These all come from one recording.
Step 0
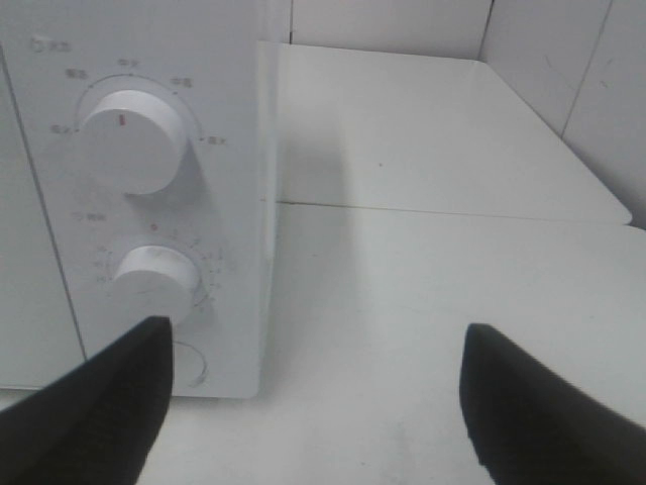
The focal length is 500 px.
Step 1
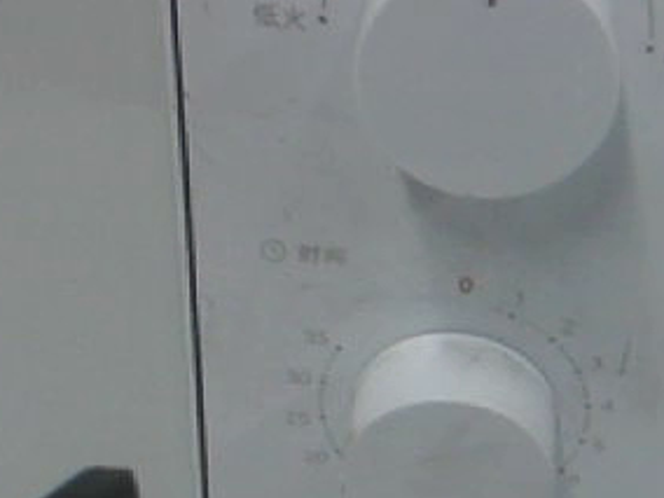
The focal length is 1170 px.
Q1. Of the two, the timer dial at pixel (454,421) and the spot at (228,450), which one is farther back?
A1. spot at (228,450)

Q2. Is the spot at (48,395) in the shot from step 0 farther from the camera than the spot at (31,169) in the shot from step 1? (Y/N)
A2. N

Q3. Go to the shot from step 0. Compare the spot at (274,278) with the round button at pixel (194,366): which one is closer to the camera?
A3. round button at pixel (194,366)

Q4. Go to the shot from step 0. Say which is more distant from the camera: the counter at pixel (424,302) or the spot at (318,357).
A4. counter at pixel (424,302)

